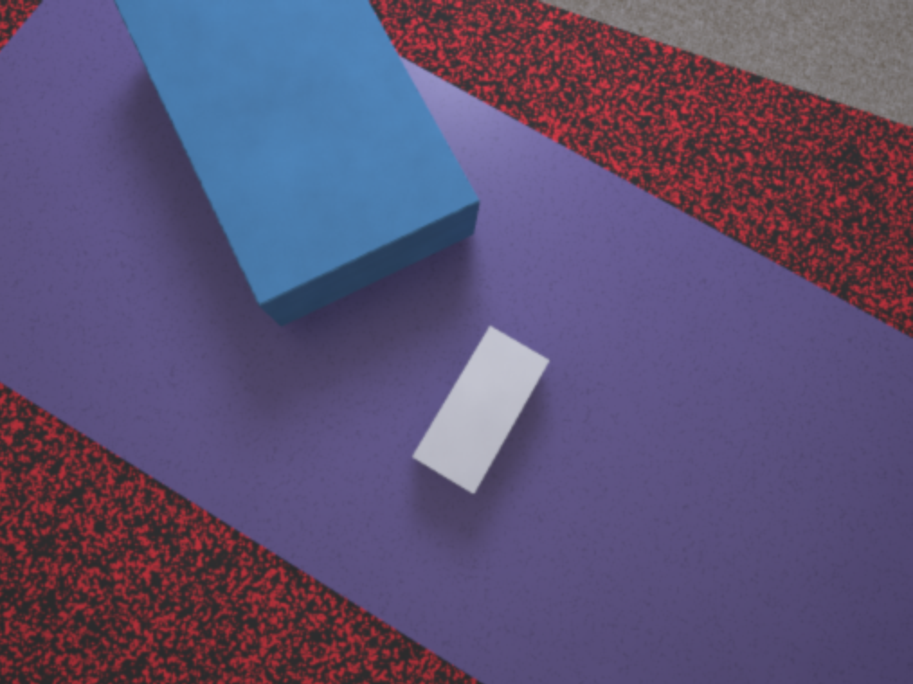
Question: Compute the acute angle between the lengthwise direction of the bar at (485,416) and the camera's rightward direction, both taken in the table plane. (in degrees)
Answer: 60°.

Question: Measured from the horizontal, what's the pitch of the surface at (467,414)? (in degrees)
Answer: 0°.

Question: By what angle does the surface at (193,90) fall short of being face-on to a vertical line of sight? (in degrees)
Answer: 0°.

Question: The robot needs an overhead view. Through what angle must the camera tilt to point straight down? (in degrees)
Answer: 12°.

